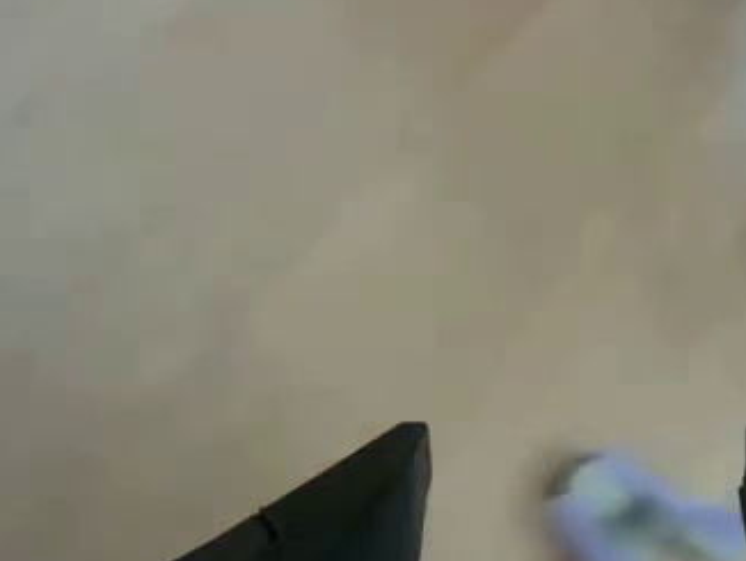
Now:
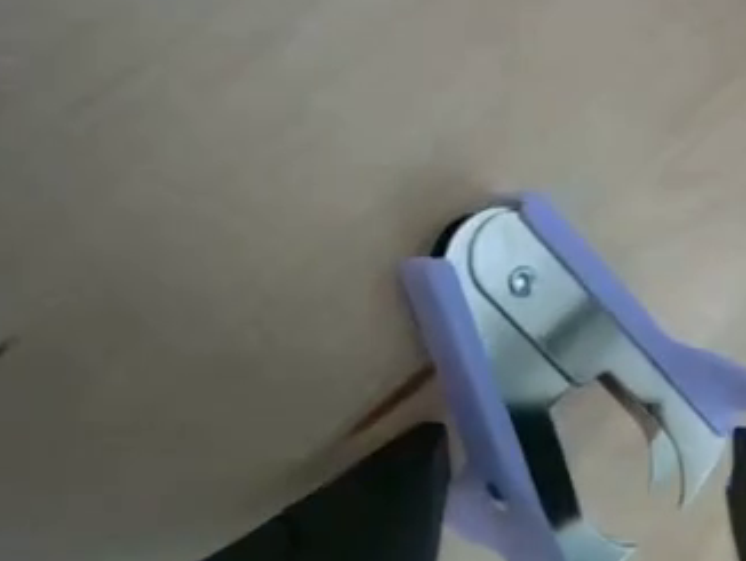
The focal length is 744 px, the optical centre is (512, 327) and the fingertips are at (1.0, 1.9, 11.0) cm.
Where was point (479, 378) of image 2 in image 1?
[603, 559]
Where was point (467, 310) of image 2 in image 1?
[591, 518]
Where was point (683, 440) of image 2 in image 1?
[726, 559]
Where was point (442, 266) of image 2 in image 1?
[568, 503]
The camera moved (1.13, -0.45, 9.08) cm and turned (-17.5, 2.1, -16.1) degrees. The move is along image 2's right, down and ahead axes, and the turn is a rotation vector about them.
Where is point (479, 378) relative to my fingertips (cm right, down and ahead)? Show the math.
Same point in image 1: (603, 559)
Lens distortion: small
With the camera's turn undone = (603, 559) rotated by (17.5, -2.1, 16.1) degrees = (538, 339)
Shift in x = 538 − 479 = 59 px
Pixels from centre = 538 − 512 = 26 px
Depth = (focal length × move right − pixels from centre × move ahead) ÷ shift = (744 × 1.13 − 26 × 9.08) ÷ 59 = (840.72 − 236.08) ÷ 59 = 604.64 ÷ 59 = 10.2 cm
Right of the camera = (x − centre x) × depth ÷ focal length = (479 − 512) × 10.2 ÷ 744 = -0.5 cm
Down from the camera = (y − centre y) × depth ÷ focal length = (378 − 327) × 10.2 ÷ 744 = 0.7 cm
Offset = (right, down, depth) − fingertips = (-0.5, 0.7, 10.2) − (1.0, 1.9, 11.0) = (-1.5, -1.2, -0.8) cm
Is that point where the fingertips would close? maybe
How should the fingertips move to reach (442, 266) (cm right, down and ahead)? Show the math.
Same point in image 1: (568, 503)
Lens distortion: small
With the camera's turn undone = (568, 503) rotated by (17.5, -2.1, 16.1) degrees = (521, 280)
Shift in x = 521 − 442 = 79 px
Pixels from centre = 521 − 512 = 9 px
Depth = (focal length × move right − pixels from centre × move ahead) ÷ shift = (744 × 1.13 − 9 × 9.08) ÷ 79 = (840.72 − 81.72) ÷ 79 = 759 ÷ 79 = 9.6 cm
Right of the camera = (x − centre x) × depth ÷ focal length = (442 − 512) × 9.6 ÷ 744 = -0.9 cm
Down from the camera = (y − centre y) × depth ÷ focal length = (266 − 327) × 9.6 ÷ 744 = -0.8 cm
Offset = (right, down, depth) − fingertips = (-0.9, -0.8, 9.6) − (1.0, 1.9, 11.0) = (-1.9, -2.7, -1.4) cm
Is that point where the fingertips would close? no
